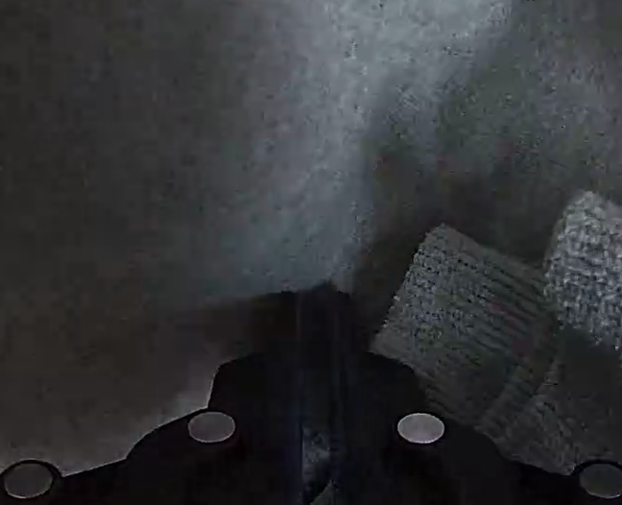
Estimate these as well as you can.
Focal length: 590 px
Compute the depth of pixel column 344, row 254 in camera coordinates. Answer: 4.3 in
Between pixel column 347, row 42 and pixel column 527, row 229, what's the distance? Answer: 1.8 in
Give me the range from the camera to pixel column 382, row 380. Answer: 3.6 in
What is the Euclidean distance between pixel column 344, row 254 and pixel column 382, row 380? Answer: 1.1 in
Is pixel column 71, row 497 out past 3.6 in from the camera? Answer: Nope
